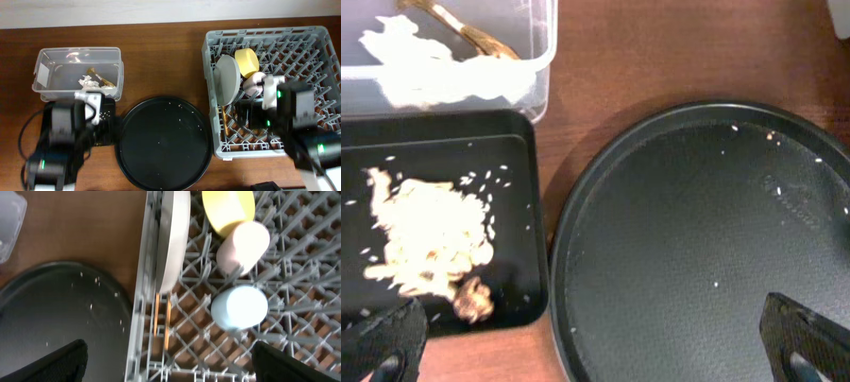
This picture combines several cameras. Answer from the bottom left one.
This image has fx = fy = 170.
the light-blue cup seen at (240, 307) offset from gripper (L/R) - 3.9in to the right
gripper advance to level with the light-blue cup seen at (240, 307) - 5.3in
